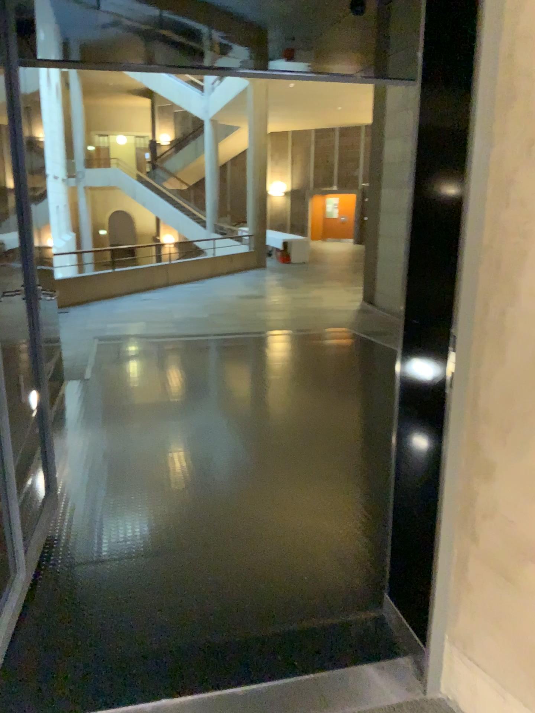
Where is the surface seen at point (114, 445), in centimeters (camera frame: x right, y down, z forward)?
(-99, 63, 388)

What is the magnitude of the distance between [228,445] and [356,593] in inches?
65.7

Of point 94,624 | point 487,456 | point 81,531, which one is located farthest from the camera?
point 81,531

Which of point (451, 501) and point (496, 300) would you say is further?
point (451, 501)

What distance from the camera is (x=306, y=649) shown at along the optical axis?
6.50ft

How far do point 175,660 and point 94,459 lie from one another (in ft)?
6.30

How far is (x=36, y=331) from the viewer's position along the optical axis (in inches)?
105

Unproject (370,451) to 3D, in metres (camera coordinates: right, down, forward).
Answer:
(0.64, 0.63, 3.66)

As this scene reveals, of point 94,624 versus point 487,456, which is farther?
point 94,624

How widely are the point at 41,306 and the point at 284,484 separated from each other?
5.13 ft

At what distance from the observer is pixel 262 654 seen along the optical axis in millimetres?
1955

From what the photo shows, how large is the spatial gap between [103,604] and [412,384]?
1410 mm

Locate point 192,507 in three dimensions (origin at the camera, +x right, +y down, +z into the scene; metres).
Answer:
(-0.37, 0.80, 3.00)

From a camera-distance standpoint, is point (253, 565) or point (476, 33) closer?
point (476, 33)

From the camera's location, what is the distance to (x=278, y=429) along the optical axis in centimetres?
401

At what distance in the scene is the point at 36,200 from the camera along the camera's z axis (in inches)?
102

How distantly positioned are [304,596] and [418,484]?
0.75m

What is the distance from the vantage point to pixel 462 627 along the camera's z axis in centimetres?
169

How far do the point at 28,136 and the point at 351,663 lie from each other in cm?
237

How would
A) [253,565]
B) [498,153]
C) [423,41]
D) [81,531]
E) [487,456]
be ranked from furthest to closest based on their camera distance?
[81,531], [253,565], [423,41], [487,456], [498,153]

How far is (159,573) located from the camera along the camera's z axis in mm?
2420

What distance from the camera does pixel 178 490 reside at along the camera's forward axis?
10.5 ft

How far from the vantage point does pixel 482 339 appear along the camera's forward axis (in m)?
1.50
